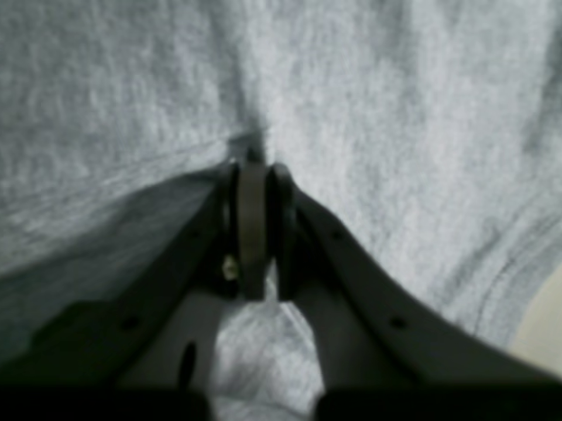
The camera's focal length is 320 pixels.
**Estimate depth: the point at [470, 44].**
Roughly 13.3 cm.

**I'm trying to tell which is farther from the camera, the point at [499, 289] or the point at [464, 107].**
The point at [499, 289].

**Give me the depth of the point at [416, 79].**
Roughly 13.0 cm.

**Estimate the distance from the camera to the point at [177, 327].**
Roughly 6.2 cm.

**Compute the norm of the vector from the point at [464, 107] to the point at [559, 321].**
Roughly 14.1 cm.

